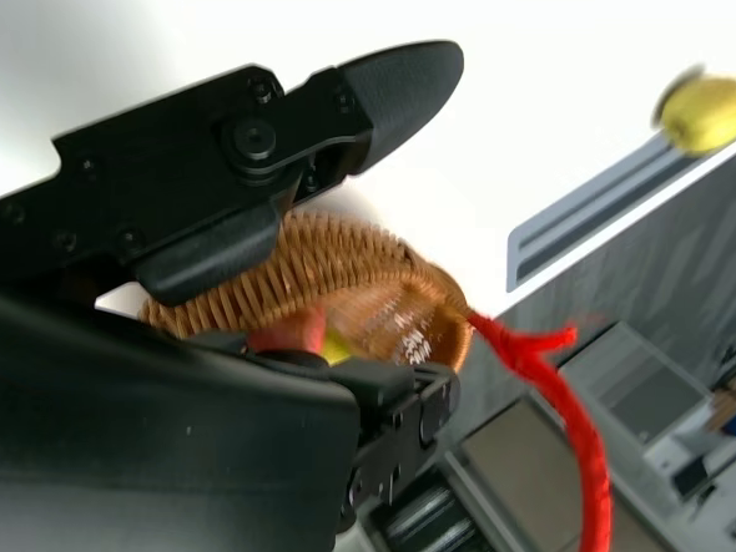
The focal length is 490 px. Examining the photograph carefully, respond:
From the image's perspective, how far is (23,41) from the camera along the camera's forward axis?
0.523 feet

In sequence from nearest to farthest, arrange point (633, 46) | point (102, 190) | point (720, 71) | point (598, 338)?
1. point (102, 190)
2. point (633, 46)
3. point (720, 71)
4. point (598, 338)

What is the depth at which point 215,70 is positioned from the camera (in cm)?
19.9

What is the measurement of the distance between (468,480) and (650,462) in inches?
42.96

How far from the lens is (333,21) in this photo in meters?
0.212

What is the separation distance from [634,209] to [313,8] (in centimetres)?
41.1

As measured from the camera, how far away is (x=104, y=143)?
0.071m

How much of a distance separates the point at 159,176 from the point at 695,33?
1.389 feet

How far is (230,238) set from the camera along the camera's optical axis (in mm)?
75

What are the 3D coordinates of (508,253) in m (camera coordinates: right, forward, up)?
(0.120, 0.422, 0.019)

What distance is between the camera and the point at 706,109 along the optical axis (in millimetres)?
352

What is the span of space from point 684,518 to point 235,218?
12.667 ft

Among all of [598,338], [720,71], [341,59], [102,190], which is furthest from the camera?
[598,338]

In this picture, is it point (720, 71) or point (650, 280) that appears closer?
point (720, 71)

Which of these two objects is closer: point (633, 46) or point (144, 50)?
point (144, 50)

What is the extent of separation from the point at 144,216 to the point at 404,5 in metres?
0.199

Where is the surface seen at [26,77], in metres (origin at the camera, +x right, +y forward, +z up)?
(-0.119, 0.167, 0.069)

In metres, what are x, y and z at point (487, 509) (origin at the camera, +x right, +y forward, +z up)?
(0.757, 3.138, -1.483)

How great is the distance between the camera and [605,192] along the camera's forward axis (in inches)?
17.36

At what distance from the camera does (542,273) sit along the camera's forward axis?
1.576 ft

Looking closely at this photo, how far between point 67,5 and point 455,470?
3502mm

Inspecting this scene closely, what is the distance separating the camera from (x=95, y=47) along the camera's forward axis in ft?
0.563

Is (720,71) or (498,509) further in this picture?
(498,509)
